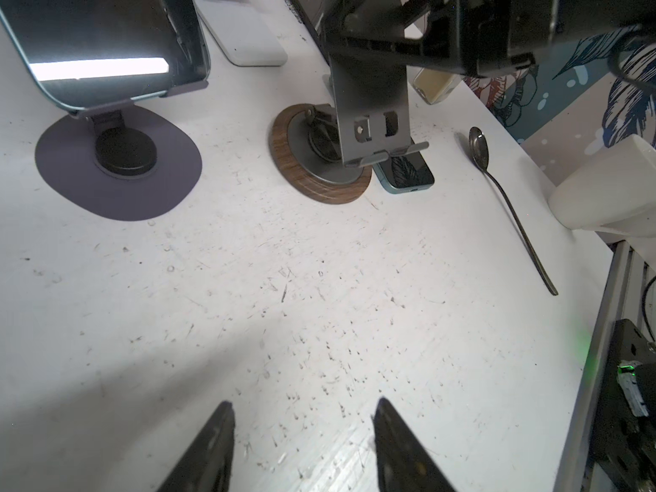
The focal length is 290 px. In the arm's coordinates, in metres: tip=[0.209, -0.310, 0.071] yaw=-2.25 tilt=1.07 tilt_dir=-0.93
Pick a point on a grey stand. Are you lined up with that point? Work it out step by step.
Grey stand: pixel (139, 198)
Where the gripper would land if it went straight down: (252, 419)
Gap right in the image ~ -0.079 m
Gap up in the image ~ 0.106 m
Image right, in the arm's axes = (cos(yaw), sin(yaw)) = (cos(-2.25), sin(-2.25)) = (-0.628, -0.778)
Image up, in the arm's axes = (-sin(yaw), cos(yaw)) = (0.778, -0.628)
Move = gap right * image right + gap up * image up = -0.079 * (-0.628, -0.778) + 0.106 * (0.778, -0.628) = (0.132, -0.005) m
Goal = tip + move = (0.209, -0.310) + (0.132, -0.005) = (0.341, -0.315) m
Length of the move = sqrt(0.132**2 + (-0.005)**2) = 0.132 m
Lined up (within 0.02 m)? 0.132 >= 0.02, so no
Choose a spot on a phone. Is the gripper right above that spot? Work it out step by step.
Phone: pixel (405, 175)
Where the gripper would land if it went straight down: (252, 419)
Gap right in the image ~ 0.133 m
Gap up in the image ~ 0.196 m
Image right, in the arm's axes = (cos(yaw), sin(yaw)) = (cos(-2.25), sin(-2.25)) = (-0.628, -0.778)
Image up, in the arm's axes = (-sin(yaw), cos(yaw)) = (0.778, -0.628)
Move = gap right * image right + gap up * image up = 0.133 * (-0.628, -0.778) + 0.196 * (0.778, -0.628) = (0.069, -0.227) m
Goal = tip + move = (0.209, -0.310) + (0.069, -0.227) = (0.278, -0.537) m
Length of the move = sqrt(0.069**2 + (-0.227)**2) = 0.237 m
Lined up (within 0.02 m)? 0.237 >= 0.02, so no
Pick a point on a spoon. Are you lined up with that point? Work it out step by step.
Spoon: pixel (478, 147)
Where the gripper would land if it went straight down: (252, 419)
Gap right in the image ~ 0.262 m
Gap up in the image ~ 0.282 m
Image right, in the arm's axes = (cos(yaw), sin(yaw)) = (cos(-2.25), sin(-2.25)) = (-0.628, -0.778)
Image up, in the arm's axes = (-sin(yaw), cos(yaw)) = (0.778, -0.628)
Move = gap right * image right + gap up * image up = 0.262 * (-0.628, -0.778) + 0.282 * (0.778, -0.628) = (0.055, -0.381) m
Goal = tip + move = (0.209, -0.310) + (0.055, -0.381) = (0.264, -0.691) m
Length of the move = sqrt(0.055**2 + (-0.381)**2) = 0.385 m
Lined up (within 0.02 m)? 0.385 >= 0.02, so no
